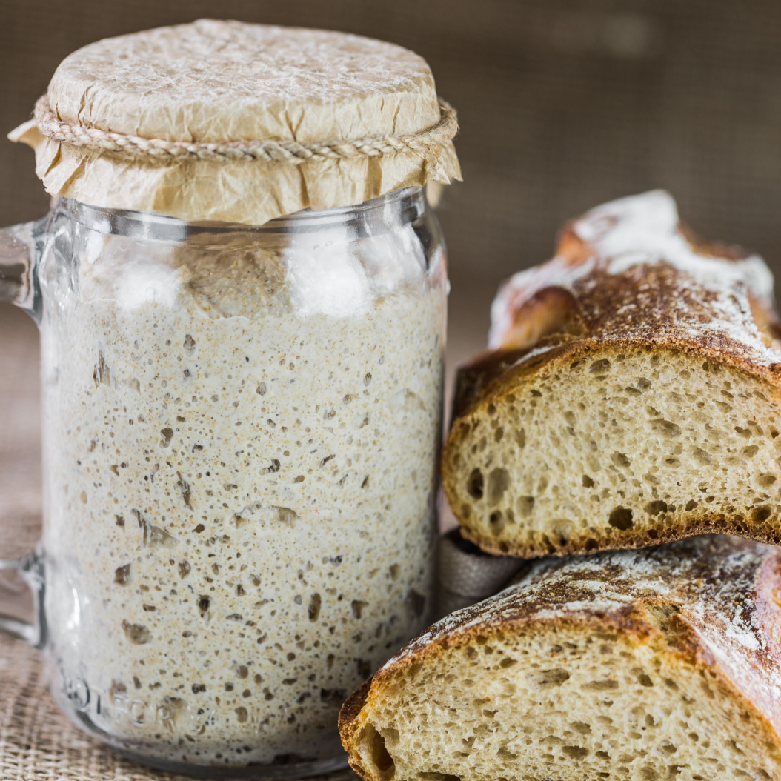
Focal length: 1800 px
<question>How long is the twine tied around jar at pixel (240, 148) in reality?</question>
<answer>It measures roughly 77 millimeters.</answer>
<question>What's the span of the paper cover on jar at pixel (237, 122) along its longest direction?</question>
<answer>Probably 85 millimeters.</answer>
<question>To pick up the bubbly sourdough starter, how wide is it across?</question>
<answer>Close to 80 millimeters.</answer>
